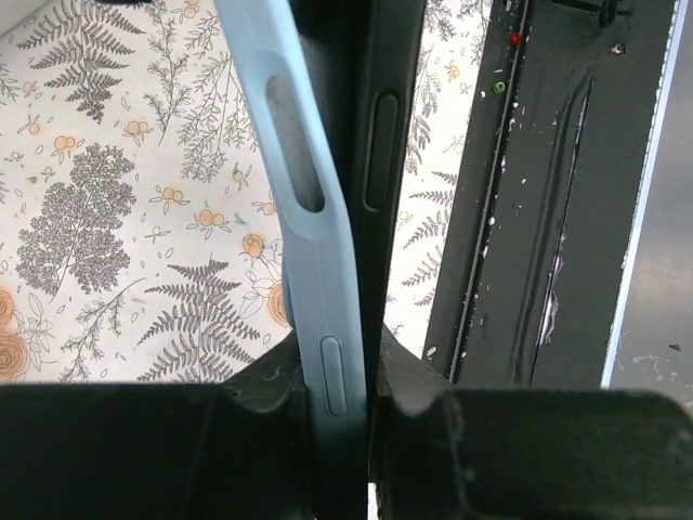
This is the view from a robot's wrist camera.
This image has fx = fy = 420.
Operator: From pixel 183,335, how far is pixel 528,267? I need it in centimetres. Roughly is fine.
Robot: 29 cm
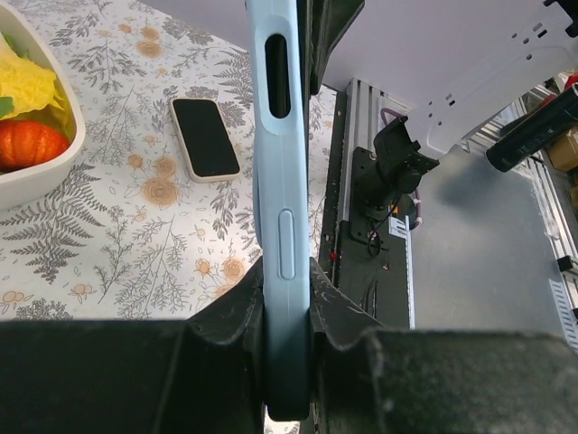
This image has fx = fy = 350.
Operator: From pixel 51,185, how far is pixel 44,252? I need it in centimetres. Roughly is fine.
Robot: 7 cm
